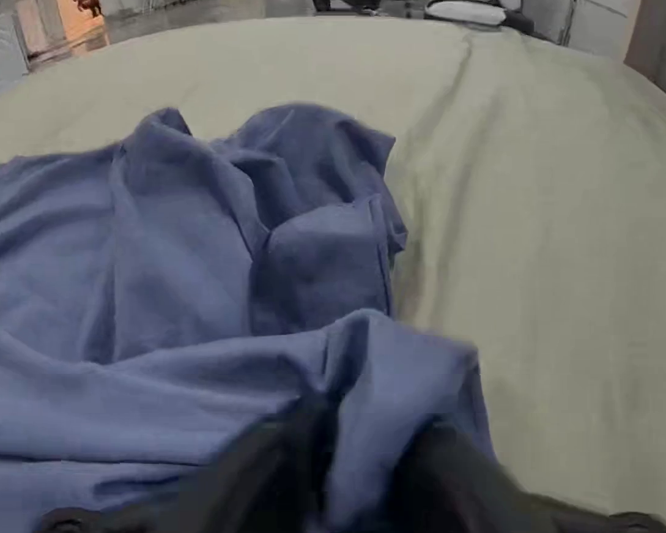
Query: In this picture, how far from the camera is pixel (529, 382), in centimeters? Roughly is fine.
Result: about 13 cm
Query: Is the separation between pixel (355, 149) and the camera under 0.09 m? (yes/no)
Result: no
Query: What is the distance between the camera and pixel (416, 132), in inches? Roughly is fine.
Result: about 11 in
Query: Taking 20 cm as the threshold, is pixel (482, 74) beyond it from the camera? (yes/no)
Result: yes
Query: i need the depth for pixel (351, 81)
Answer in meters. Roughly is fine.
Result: about 0.35 m
